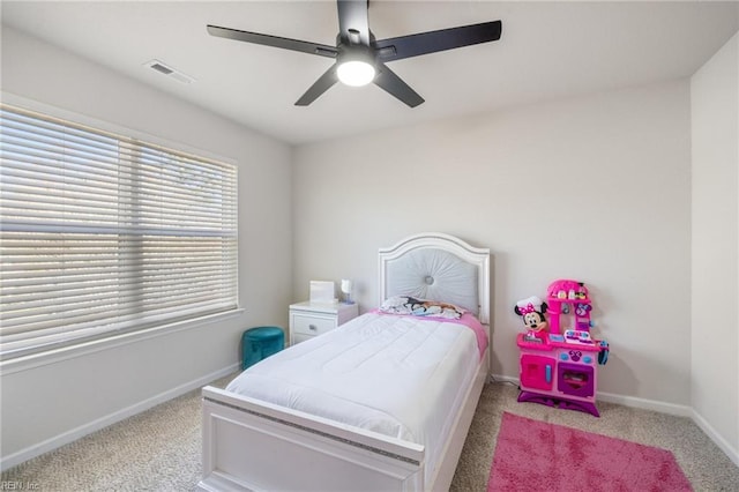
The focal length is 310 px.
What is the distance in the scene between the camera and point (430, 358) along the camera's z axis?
1789 mm

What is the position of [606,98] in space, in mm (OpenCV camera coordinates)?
(1912, -1186, 2537)

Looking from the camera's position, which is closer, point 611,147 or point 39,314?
point 39,314

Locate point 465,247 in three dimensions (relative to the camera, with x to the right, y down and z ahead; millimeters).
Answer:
(899, 16, 2936)

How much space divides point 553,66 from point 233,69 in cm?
223

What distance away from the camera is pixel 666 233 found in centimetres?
237

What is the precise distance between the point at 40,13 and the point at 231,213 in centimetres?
179

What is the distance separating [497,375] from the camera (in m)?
2.91

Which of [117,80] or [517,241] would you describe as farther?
[517,241]

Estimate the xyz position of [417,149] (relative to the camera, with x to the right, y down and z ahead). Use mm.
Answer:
(497, -1000, 3266)

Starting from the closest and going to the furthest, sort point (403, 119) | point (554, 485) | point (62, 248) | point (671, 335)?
point (554, 485), point (62, 248), point (671, 335), point (403, 119)

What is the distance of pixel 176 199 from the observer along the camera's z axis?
269 centimetres

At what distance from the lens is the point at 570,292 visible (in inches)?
98.9

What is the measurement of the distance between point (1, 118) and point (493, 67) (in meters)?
3.02

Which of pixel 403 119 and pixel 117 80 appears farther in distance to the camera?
pixel 403 119

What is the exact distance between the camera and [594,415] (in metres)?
2.31

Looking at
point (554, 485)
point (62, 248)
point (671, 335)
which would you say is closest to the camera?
point (554, 485)

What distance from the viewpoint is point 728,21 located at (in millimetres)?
1737

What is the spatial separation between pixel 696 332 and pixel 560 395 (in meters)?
1.03

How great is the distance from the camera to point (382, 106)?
2832mm

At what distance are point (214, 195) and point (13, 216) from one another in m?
1.36

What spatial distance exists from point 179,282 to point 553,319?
3183 millimetres

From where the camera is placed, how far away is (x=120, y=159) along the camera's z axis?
230 centimetres
